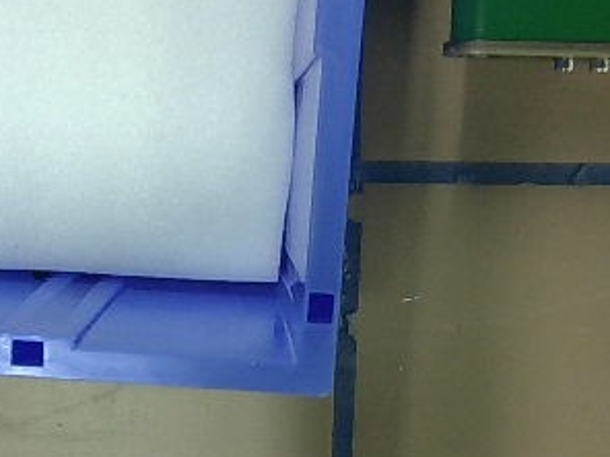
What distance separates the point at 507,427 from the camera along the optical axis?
0.46 m

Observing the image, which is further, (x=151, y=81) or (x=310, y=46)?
(x=151, y=81)

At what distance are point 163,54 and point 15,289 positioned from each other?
0.12m

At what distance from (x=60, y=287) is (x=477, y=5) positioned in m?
0.20

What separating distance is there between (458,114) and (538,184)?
0.162ft

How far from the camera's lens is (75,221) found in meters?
0.41

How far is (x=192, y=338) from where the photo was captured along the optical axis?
13.33 inches

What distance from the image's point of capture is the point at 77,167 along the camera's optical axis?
40.4 centimetres

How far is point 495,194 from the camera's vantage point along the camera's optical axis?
17.71 inches

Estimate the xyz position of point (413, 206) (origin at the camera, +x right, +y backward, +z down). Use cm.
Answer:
(5.0, -44.8, -1.0)

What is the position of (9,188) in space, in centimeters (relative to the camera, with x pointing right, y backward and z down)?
(-12.6, -40.3, -1.7)

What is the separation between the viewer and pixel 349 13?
0.30 metres

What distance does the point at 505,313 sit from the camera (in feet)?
1.50

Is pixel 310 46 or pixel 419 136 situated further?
pixel 419 136

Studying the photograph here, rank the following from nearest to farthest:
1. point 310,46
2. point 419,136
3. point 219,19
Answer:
point 310,46 < point 219,19 < point 419,136

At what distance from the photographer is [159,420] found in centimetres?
45.2

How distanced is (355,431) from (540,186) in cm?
14.4

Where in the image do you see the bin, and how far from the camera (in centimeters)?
[50,344], 30.7 centimeters
